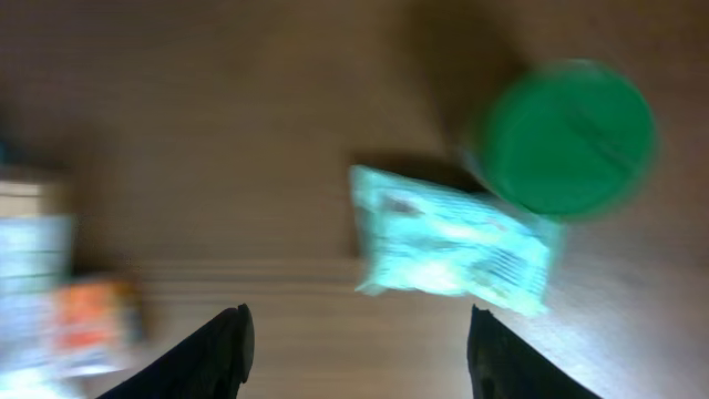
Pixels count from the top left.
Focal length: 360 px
Find the distance between the spot at pixel (x=429, y=227) and the camera.
A) 478 millimetres B) 235 millimetres C) 335 millimetres D) 683 millimetres

B

how about the spot at pixel (x=347, y=166), is it farther than 100 millimetres from the camera
A) No B) Yes

B

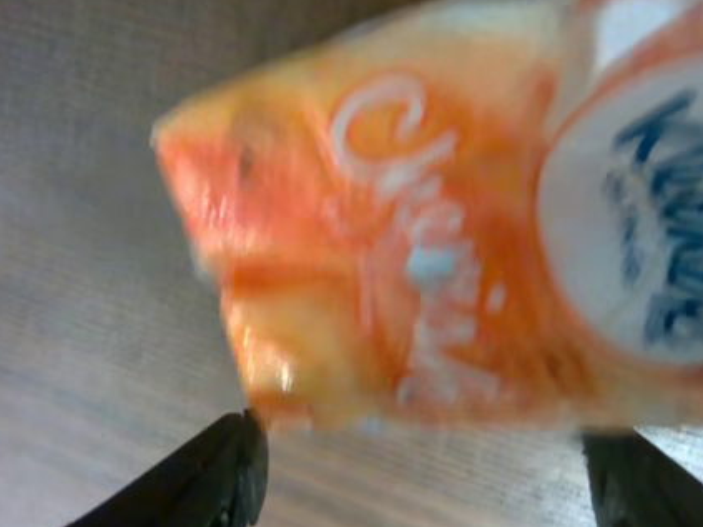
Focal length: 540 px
Find the distance between the spot at pixel (x=50, y=516) and the camera.
A) 90 millimetres B) 155 millimetres

B

how about the spot at pixel (x=98, y=453), is it farther than 70 millimetres from the camera
A) Yes B) No

A

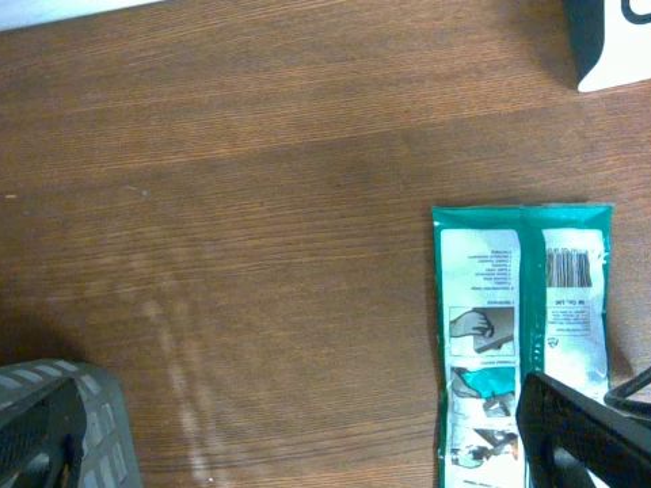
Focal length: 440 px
Find the distance between the barcode located at (x=568, y=265) and the camera.
A) 356 millimetres B) 763 millimetres

A

how about the spot at pixel (x=171, y=228), is it farther than 220 millimetres from the camera
A) No B) Yes

B

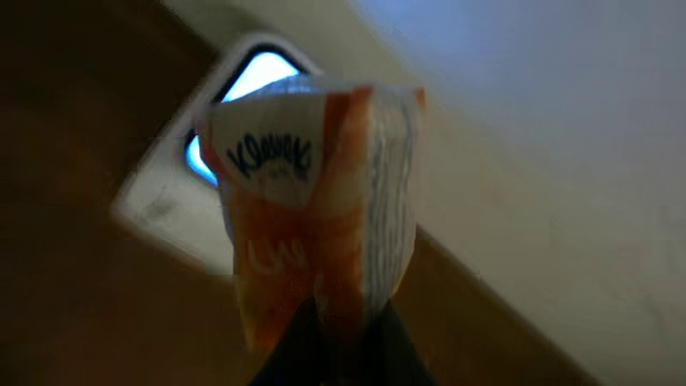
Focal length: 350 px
Find the distance between the spot at pixel (x=43, y=36) and the camera.
A) 146 millimetres B) 214 millimetres

B

how about the white scanner located at (x=161, y=209), is it farther than 100 millimetres from the camera
A) Yes B) No

A

